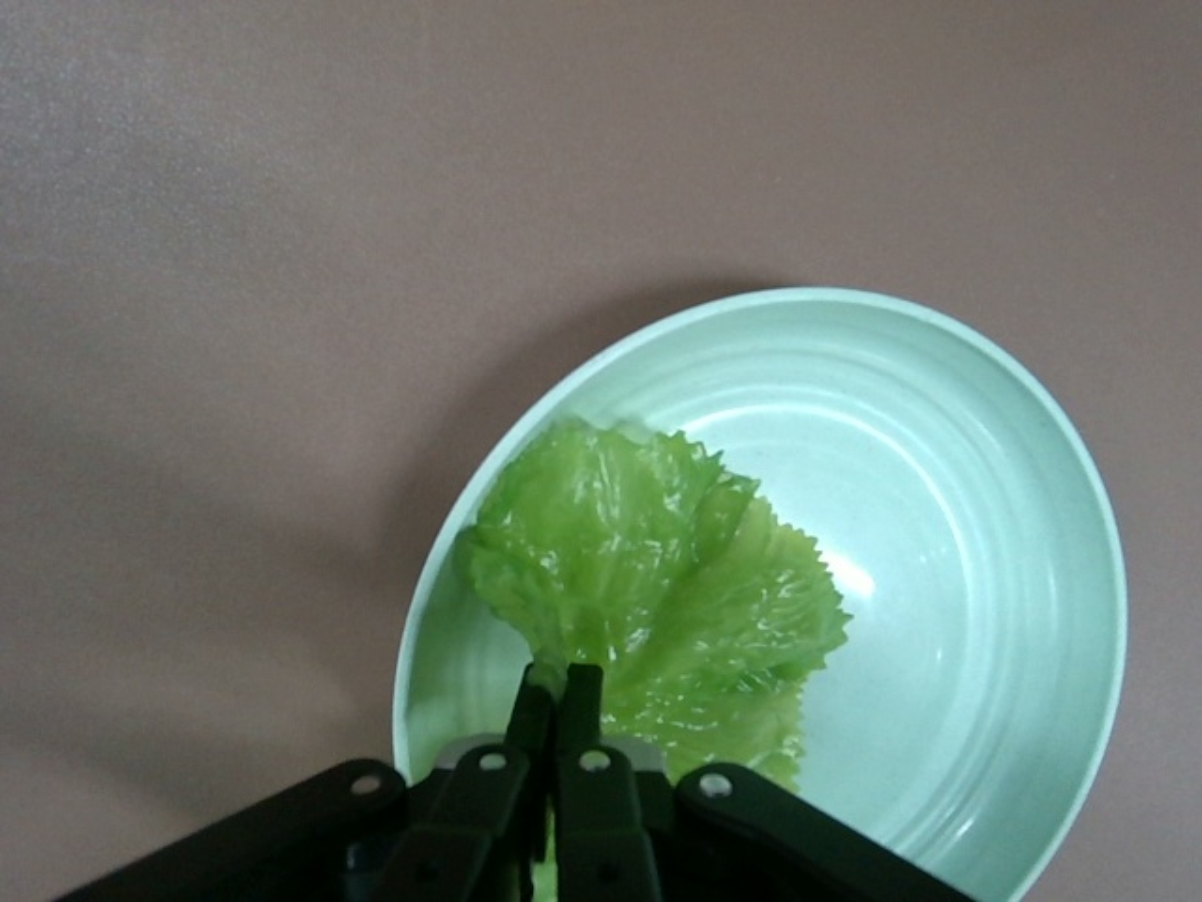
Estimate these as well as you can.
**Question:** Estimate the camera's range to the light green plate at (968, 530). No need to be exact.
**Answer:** About 210 mm.

